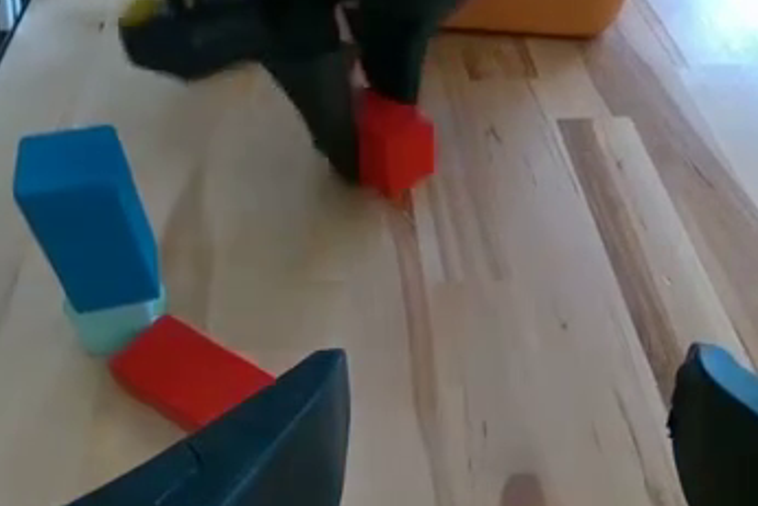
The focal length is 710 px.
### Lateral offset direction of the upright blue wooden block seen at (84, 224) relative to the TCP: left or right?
left

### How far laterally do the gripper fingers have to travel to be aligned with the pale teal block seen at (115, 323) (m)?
left by 0.137 metres

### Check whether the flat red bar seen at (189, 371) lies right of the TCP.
no

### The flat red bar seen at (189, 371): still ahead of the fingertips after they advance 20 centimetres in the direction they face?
no

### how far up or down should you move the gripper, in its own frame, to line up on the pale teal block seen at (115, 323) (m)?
down by 0.064 metres

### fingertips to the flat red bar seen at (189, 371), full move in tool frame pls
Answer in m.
left by 0.107 metres / down by 0.078 metres / forward by 0.137 metres

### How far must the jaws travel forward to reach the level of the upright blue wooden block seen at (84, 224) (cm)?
12.5 centimetres

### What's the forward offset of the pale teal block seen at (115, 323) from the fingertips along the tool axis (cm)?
14.7 centimetres

